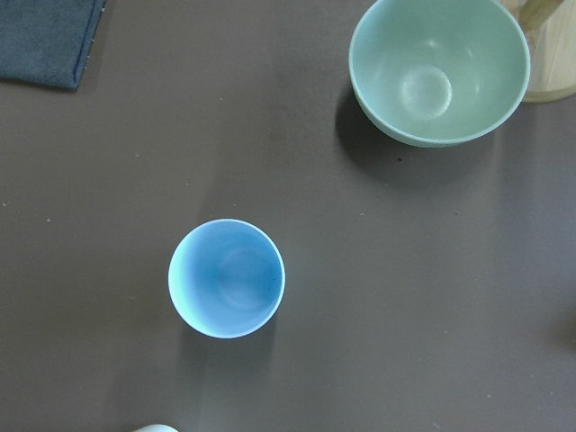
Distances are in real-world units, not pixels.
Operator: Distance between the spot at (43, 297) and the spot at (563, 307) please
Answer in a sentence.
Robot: The spot at (563, 307) lies at a distance from the spot at (43, 297) of about 435 mm.
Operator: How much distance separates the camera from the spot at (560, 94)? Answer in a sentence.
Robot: From the lens, the spot at (560, 94) is about 356 mm away.
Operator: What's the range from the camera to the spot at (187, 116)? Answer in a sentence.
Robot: The spot at (187, 116) has a depth from the camera of 382 mm.
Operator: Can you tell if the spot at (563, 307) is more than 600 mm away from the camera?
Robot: no
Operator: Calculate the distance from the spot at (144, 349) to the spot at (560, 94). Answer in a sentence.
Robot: The 3D distance between the spot at (144, 349) and the spot at (560, 94) comes to 415 mm.
